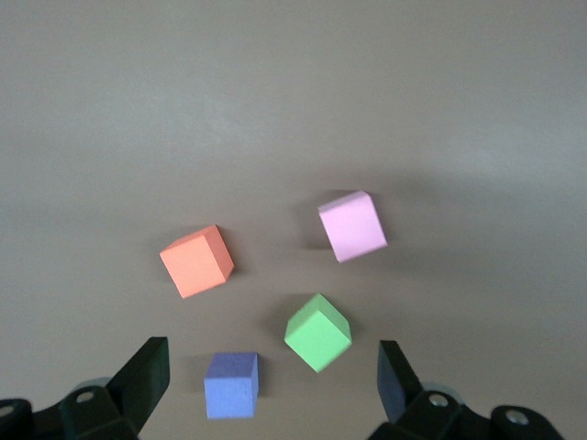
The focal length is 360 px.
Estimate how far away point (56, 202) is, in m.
0.475
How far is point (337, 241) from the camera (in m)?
0.414
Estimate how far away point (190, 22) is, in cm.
42.7
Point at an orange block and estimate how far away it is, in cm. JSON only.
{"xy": [198, 263], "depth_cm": 42.7}
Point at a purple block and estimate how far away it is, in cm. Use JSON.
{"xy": [351, 224], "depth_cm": 41.0}
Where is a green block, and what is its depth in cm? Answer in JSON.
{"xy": [316, 332], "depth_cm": 44.1}
